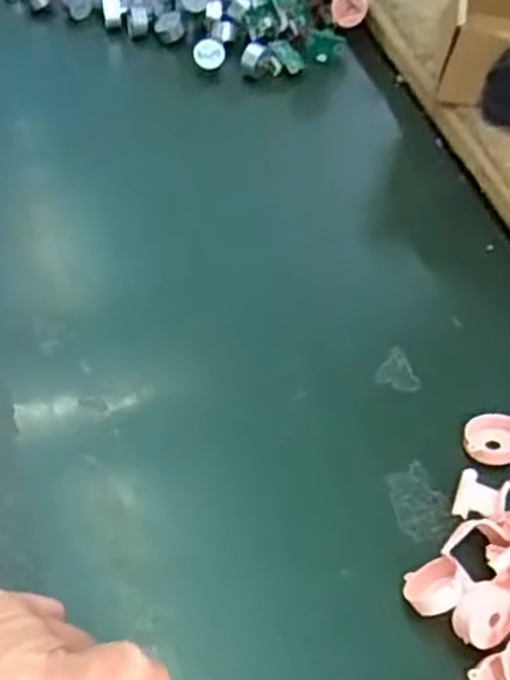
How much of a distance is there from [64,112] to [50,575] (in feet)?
1.263

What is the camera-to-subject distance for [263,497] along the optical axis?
0.379m

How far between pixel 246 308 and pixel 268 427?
0.087 meters

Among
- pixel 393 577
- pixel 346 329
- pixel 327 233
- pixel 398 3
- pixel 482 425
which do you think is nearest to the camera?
pixel 393 577

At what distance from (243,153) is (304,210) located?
67mm

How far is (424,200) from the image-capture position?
0.549 metres

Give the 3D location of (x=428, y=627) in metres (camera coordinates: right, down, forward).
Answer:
(0.079, 0.134, 0.344)

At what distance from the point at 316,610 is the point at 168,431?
0.121 metres

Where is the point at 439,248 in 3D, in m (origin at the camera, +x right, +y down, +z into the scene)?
(0.115, -0.054, 0.519)

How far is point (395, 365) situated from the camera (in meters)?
0.450

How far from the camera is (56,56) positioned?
0.636 metres

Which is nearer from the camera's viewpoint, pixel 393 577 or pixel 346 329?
pixel 393 577

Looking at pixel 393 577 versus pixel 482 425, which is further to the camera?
pixel 482 425

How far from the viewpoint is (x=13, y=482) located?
1.206 feet

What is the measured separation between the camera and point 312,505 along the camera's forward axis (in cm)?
38.1

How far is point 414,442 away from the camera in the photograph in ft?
1.360

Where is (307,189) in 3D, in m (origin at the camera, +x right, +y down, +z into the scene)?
(0.032, -0.099, 0.538)

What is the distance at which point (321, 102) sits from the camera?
611 millimetres

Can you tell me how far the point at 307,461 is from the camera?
1.303 ft

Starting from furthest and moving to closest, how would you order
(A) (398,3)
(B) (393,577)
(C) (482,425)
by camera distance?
(A) (398,3)
(C) (482,425)
(B) (393,577)

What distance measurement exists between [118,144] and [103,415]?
0.247 m

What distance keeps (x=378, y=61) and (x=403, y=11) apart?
0.169ft

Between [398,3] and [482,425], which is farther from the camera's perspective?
[398,3]
